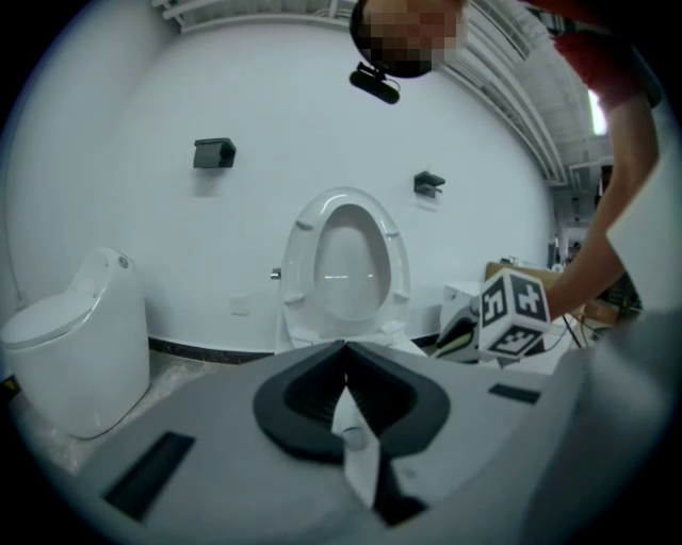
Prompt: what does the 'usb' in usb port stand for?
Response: universal serial bus

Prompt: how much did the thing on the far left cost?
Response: can't tell from a photo

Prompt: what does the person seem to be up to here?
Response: they seem to be using hand-held grippers to practice a bathroom chore, maybe cleaning.

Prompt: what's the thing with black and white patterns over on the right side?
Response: it's a cube covered in black and white square markers.

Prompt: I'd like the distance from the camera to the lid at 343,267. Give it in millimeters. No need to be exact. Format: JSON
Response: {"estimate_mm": 456}

